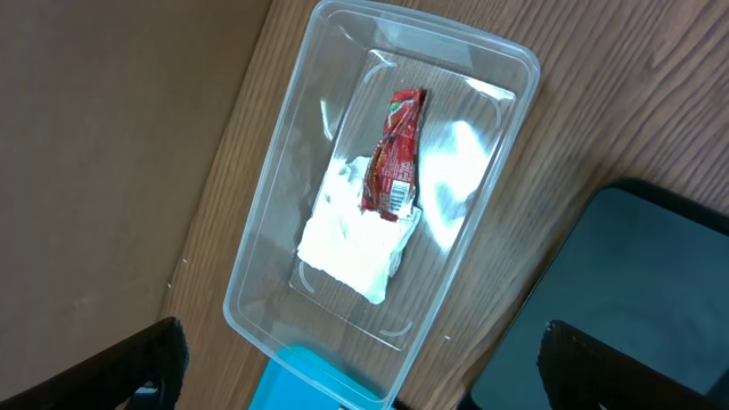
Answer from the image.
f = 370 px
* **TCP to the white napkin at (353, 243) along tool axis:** 26.5 cm
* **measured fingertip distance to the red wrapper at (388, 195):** 26.6 cm
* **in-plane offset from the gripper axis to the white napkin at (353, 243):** 1.0 cm left, then 12.8 cm down
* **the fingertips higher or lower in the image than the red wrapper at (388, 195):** lower
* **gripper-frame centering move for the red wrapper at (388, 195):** 2.5 cm right, then 7.0 cm down
